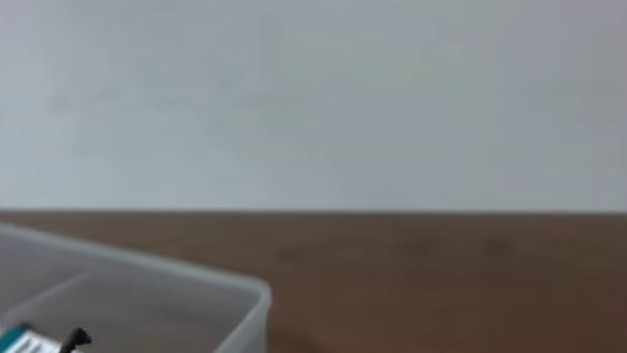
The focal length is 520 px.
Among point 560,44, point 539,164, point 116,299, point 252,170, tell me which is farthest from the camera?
point 252,170

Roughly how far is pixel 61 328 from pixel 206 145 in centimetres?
27.1

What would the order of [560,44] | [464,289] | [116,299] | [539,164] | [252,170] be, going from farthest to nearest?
[252,170], [539,164], [560,44], [464,289], [116,299]

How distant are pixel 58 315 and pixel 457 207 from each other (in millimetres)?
441

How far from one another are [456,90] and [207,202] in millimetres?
335

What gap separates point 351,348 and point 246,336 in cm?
14.7

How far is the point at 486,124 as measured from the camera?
1.920 ft

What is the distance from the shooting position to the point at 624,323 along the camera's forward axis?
413 millimetres

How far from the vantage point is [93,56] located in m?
0.622

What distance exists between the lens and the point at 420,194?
628 millimetres

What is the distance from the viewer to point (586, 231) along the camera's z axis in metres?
0.561

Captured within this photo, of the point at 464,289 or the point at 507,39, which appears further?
the point at 507,39

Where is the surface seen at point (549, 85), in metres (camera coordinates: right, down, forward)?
(0.257, -0.098, 0.560)

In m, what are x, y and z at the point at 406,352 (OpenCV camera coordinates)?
(0.074, 0.140, 0.403)

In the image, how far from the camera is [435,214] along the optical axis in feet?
2.067

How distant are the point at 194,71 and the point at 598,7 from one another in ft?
1.437

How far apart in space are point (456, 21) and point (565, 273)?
0.280 m

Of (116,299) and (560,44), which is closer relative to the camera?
(116,299)

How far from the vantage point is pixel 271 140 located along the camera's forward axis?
62.8 cm

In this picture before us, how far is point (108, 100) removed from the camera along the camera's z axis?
641mm

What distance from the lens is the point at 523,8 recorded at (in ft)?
1.758

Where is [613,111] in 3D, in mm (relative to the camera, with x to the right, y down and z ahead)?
(331, -72, 560)

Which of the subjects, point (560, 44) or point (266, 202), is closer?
point (560, 44)
